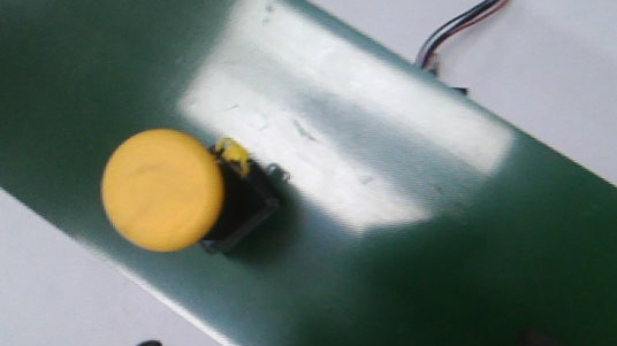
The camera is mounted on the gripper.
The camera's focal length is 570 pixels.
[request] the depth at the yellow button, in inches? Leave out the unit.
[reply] 6.8
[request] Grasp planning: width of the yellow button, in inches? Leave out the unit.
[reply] 1.5
